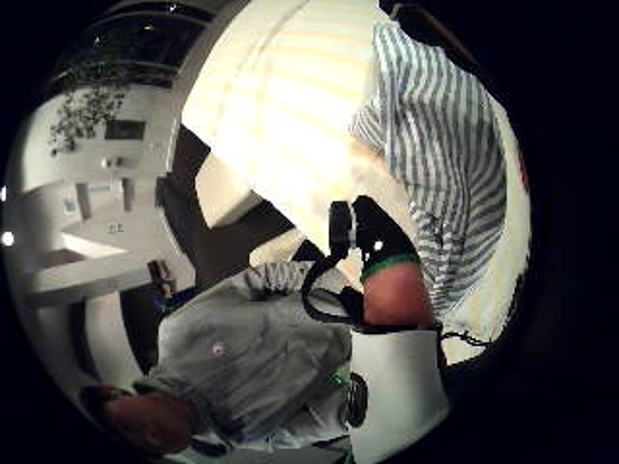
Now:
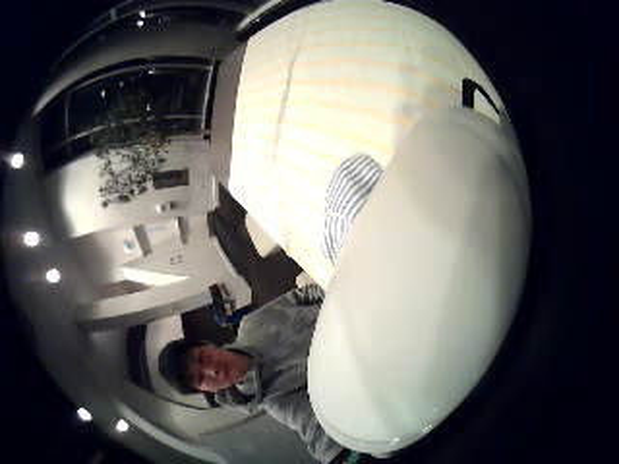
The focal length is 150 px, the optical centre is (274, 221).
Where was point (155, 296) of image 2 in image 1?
[93, 270]
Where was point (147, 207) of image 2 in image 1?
[93, 161]
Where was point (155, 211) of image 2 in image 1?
[100, 167]
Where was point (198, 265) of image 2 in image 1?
[138, 237]
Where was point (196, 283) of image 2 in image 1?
[134, 257]
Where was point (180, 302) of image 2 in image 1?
[118, 278]
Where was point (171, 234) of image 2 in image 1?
[113, 198]
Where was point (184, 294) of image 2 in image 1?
[122, 270]
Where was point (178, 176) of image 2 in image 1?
[134, 129]
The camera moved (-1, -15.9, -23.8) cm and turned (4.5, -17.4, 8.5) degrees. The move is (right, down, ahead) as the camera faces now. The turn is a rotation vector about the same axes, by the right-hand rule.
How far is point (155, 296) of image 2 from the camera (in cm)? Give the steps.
In image 1: (93, 270)
Lens distortion: too large to triangulate
Estimated depth ≈ 215.2 cm
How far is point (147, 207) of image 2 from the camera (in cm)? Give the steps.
In image 1: (93, 161)
Lens distortion: too large to triangulate
Estimated depth ≈ 229.1 cm
